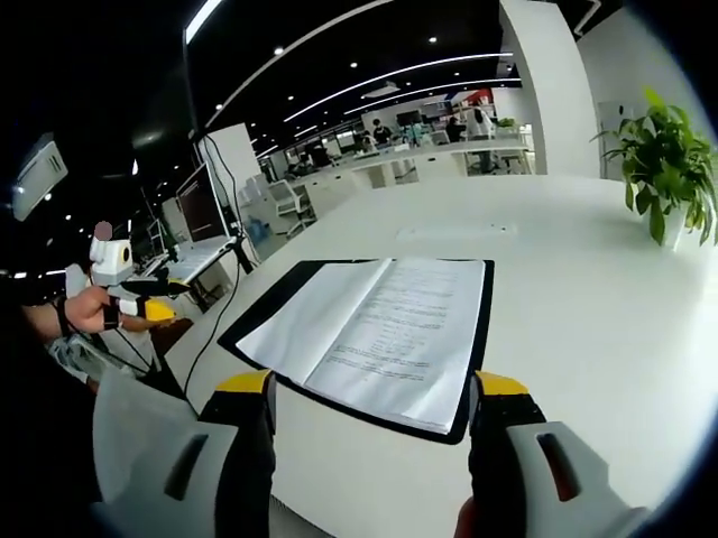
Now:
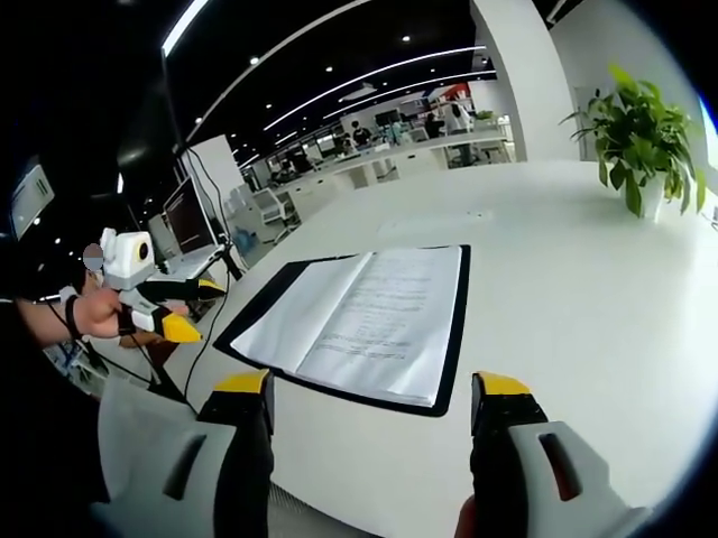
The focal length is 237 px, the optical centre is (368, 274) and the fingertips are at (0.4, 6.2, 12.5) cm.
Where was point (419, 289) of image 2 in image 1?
[440, 305]
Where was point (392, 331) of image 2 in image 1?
[410, 348]
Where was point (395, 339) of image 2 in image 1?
[413, 358]
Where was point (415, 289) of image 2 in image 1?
[436, 305]
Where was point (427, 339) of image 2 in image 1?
[447, 361]
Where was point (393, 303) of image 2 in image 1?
[412, 317]
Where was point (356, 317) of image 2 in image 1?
[372, 330]
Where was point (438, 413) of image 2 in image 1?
[453, 440]
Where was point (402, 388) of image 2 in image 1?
[418, 413]
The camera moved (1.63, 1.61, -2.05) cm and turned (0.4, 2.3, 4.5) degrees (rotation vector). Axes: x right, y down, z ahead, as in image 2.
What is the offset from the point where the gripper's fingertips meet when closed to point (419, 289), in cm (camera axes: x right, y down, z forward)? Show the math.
Same point in image 1: (440, 305)
Lens distortion: too large to triangulate
Depth ≈ 35.2 cm
Right of the camera ≈ 7.7 cm
Down from the camera ≈ 2.4 cm
From the fingertips = (right, down, depth) - fingertips = (7.7, 2.4, 35.2) - (0.4, 6.2, 12.5) = (7.3, -3.8, 22.7) cm
Between the fingers? no
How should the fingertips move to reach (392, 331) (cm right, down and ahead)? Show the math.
Same point in image 1: (410, 348)
Lens distortion: too large to triangulate
Depth ≈ 29.8 cm
Right of the camera ≈ 3.1 cm
Down from the camera ≈ 7.4 cm
From the fingertips = (right, down, depth) - fingertips = (3.1, 7.4, 29.8) - (0.4, 6.2, 12.5) = (2.7, 1.2, 17.3) cm
Between the fingers? no
